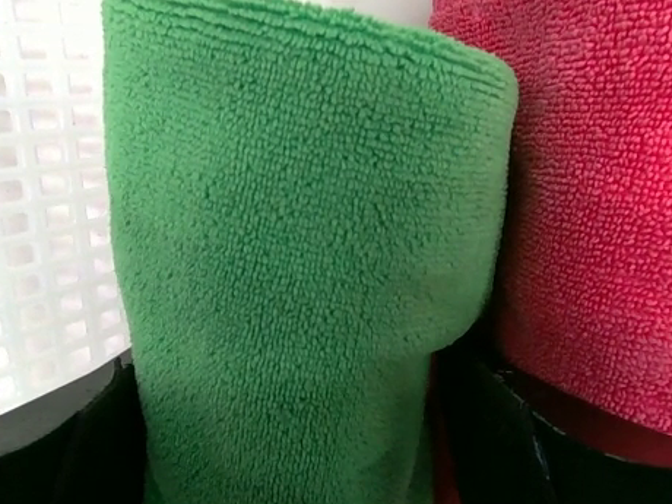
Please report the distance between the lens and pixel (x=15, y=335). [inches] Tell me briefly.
Pixel (x=15, y=335) lies at roughly 8.0 in from the camera.
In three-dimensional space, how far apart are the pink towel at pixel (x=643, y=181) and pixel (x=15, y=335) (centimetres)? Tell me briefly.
The distance of the pink towel at pixel (x=643, y=181) from pixel (x=15, y=335) is about 20.8 cm.
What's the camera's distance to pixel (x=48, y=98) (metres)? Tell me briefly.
Seen from the camera, pixel (x=48, y=98) lies at a depth of 0.198 m.
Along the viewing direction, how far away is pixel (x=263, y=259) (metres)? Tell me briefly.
In camera coordinates, pixel (x=263, y=259) has a depth of 0.081 m.
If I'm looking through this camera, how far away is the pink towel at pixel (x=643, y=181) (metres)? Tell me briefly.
The pink towel at pixel (x=643, y=181) lies at roughly 0.089 m from the camera.
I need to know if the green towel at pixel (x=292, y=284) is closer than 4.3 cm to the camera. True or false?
False
